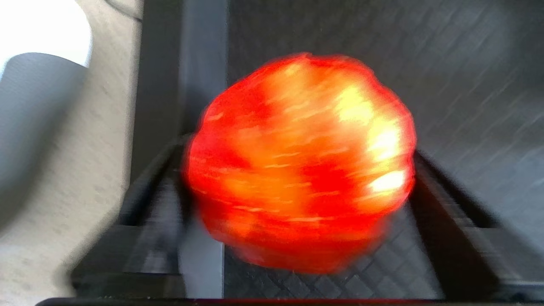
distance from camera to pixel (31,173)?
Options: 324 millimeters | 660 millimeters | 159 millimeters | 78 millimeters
159 millimeters

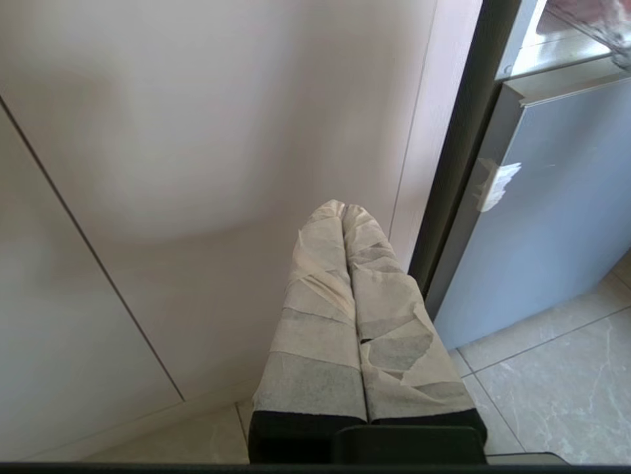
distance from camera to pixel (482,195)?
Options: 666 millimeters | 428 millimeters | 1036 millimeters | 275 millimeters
666 millimeters

